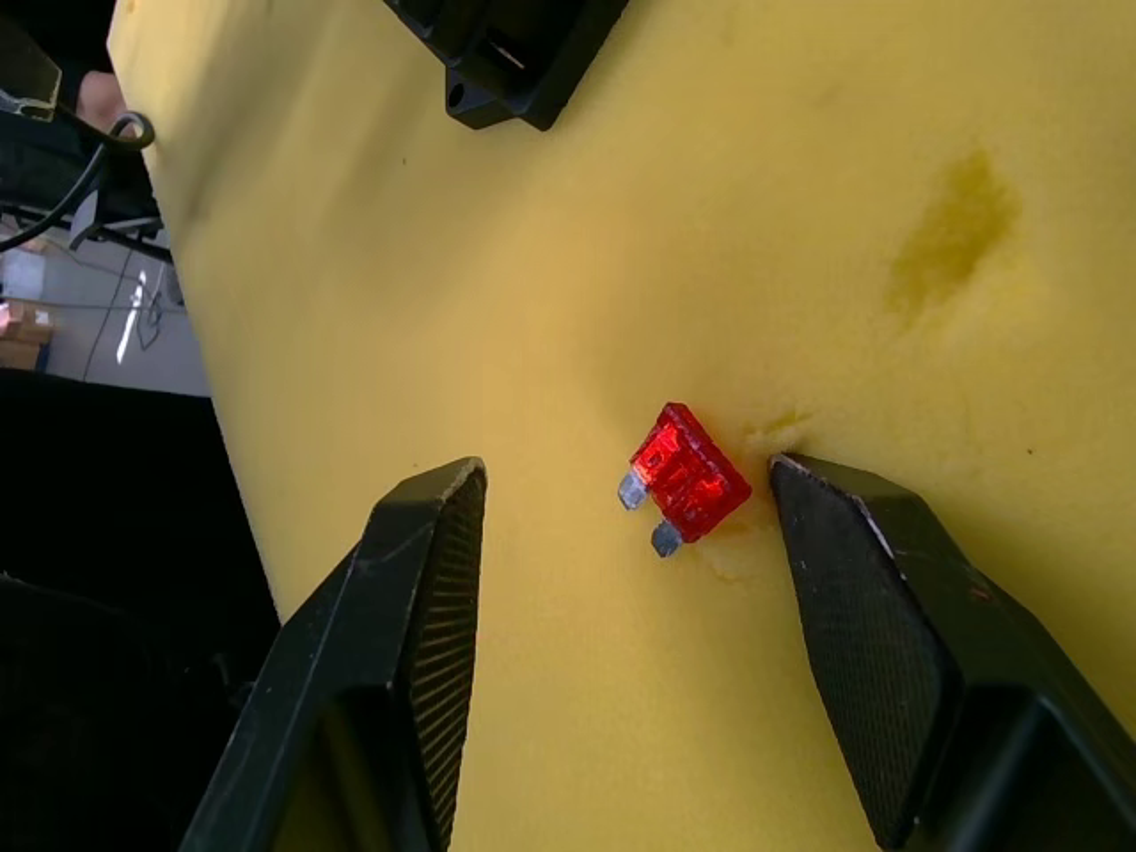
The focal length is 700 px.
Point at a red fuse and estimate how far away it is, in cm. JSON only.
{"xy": [687, 473], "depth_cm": 10.1}
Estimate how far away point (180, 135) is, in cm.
34.6
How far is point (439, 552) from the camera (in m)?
0.07
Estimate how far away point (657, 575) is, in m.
0.11
